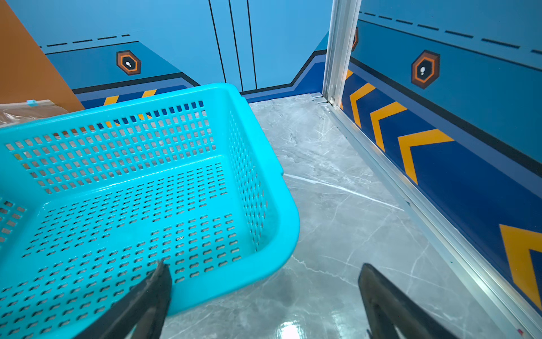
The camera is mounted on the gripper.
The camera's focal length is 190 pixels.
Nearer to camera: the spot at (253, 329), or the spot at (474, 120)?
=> spot at (253, 329)
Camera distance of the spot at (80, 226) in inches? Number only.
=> 9.5
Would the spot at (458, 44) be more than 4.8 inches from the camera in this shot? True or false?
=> true
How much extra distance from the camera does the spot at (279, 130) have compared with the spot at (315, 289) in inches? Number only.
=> 7.4
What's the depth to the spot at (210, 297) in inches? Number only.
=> 3.9
